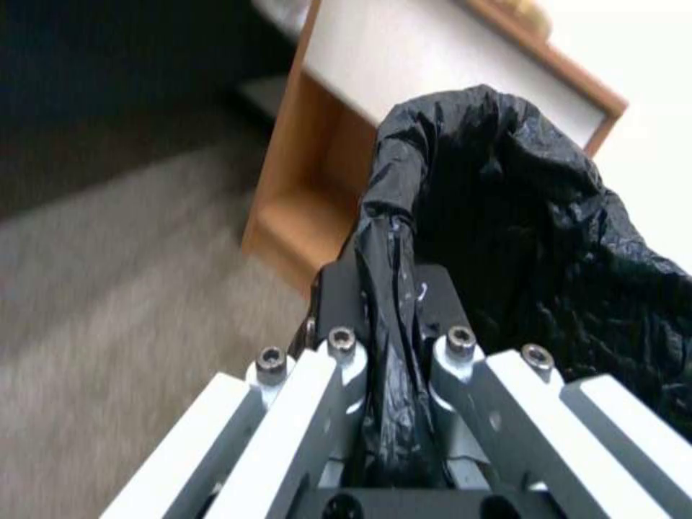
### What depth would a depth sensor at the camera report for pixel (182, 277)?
Around 55.0 cm.

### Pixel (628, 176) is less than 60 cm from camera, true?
No

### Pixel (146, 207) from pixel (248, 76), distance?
approx 24.4 cm

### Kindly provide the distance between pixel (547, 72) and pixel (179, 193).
approx 61.4 cm

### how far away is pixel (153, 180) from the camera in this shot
65.4 cm, roughly.

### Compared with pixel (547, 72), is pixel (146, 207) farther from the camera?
Yes

